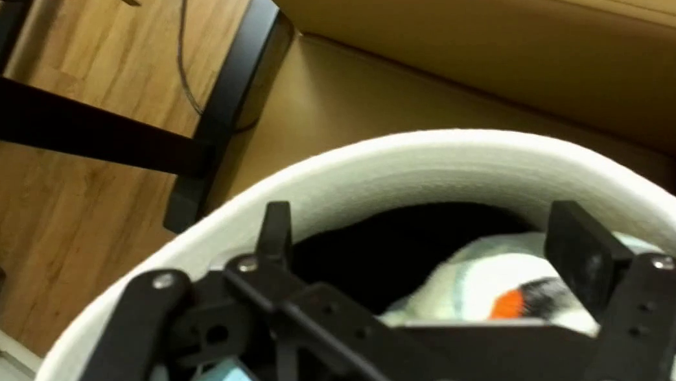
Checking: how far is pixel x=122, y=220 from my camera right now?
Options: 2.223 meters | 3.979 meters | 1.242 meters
1.242 meters
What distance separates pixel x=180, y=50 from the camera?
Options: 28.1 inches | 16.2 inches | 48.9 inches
48.9 inches
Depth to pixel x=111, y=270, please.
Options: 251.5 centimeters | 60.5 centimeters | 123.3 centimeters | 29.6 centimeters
123.3 centimeters
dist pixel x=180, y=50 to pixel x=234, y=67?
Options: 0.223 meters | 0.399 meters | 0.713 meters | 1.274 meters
0.223 meters
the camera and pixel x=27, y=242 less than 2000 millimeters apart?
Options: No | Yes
Yes
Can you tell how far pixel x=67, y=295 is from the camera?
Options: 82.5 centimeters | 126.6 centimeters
126.6 centimeters
